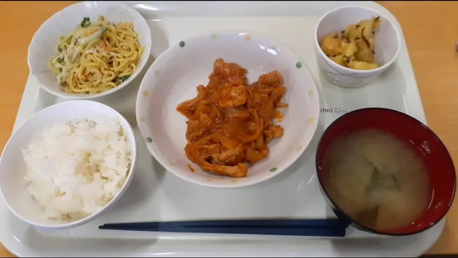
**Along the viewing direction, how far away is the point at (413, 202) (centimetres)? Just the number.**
41.5

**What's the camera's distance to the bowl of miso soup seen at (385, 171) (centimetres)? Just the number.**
43.3

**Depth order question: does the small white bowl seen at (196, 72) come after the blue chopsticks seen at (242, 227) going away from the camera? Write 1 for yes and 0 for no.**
1

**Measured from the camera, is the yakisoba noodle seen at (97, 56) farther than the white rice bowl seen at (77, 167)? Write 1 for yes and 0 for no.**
1

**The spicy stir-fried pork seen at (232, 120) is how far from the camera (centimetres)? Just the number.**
46.0

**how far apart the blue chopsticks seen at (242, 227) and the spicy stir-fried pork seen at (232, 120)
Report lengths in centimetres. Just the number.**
9.6

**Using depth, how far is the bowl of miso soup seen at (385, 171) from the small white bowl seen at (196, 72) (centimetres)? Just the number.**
21.1

